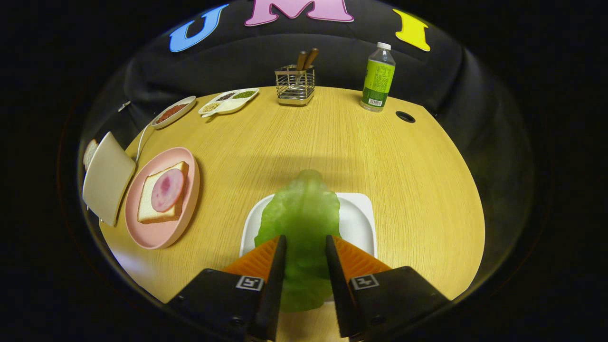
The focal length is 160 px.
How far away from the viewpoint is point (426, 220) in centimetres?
16.4

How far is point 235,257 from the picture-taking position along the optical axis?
144 mm

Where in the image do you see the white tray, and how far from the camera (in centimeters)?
[356, 223], 16.4 centimeters

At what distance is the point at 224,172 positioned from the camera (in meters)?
0.220

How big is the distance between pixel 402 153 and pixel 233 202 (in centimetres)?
29.3

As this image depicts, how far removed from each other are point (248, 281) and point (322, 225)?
0.329 ft

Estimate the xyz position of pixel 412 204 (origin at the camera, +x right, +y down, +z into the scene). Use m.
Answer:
(0.146, 0.044, 0.182)

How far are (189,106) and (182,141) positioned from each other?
23.2 centimetres

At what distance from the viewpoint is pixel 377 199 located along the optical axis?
18.9cm

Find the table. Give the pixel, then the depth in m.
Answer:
(332, 143), 0.257 m

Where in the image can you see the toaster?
(107, 178)

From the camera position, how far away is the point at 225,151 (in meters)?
0.249

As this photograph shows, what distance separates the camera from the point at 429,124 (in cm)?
33.4

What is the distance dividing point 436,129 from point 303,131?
0.391 meters

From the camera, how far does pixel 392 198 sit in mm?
189

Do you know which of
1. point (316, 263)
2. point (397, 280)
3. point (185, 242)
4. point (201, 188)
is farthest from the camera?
point (201, 188)

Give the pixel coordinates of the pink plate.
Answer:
(161, 237)

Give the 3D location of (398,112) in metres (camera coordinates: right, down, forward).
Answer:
(0.254, -0.211, 0.350)

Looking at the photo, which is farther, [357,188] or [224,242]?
[357,188]

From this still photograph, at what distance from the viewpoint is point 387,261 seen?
137 millimetres

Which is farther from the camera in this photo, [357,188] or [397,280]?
[357,188]
